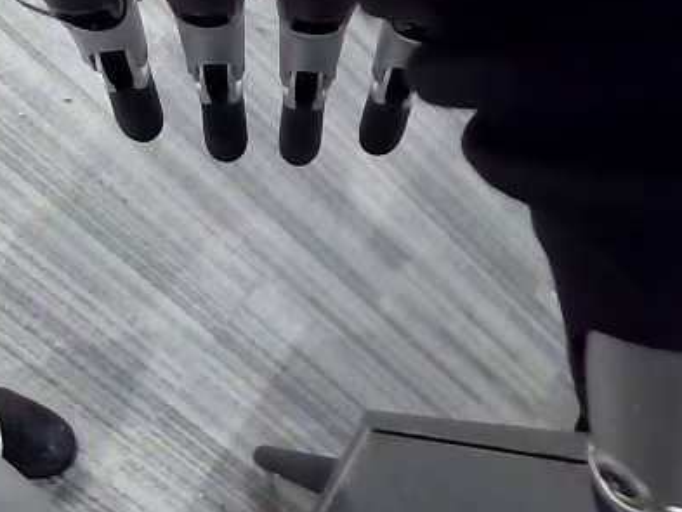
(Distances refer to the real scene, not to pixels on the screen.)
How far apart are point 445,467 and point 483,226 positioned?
0.539 metres

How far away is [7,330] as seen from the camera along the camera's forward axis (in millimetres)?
531

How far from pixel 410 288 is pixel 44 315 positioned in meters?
0.450

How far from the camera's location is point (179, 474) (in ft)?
1.900

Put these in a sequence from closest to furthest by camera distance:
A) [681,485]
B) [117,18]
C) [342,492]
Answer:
[681,485] → [117,18] → [342,492]

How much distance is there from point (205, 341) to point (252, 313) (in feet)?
0.211

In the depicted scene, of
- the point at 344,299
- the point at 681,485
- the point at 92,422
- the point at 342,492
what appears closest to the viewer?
the point at 681,485

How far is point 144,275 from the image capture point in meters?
0.589

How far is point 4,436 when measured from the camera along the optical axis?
489mm

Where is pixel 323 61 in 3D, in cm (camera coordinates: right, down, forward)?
(-0.5, -5.2, 13.5)

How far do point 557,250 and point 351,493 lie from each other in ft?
1.134

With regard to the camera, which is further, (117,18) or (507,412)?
(507,412)

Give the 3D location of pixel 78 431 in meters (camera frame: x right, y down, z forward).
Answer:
(-0.270, 0.179, 0.542)

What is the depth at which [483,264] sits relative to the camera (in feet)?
2.605

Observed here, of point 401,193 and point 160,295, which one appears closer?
point 160,295

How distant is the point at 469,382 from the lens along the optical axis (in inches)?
29.86

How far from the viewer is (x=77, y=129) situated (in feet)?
1.905

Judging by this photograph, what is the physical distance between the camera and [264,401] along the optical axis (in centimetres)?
63.2

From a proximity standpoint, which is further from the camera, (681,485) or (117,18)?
(117,18)

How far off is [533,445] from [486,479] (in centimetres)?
3.2

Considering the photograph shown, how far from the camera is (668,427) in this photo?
73 mm

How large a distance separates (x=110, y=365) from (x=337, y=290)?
0.930 ft

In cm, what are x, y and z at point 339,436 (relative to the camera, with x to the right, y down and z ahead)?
(-0.3, 22.3, 66.6)
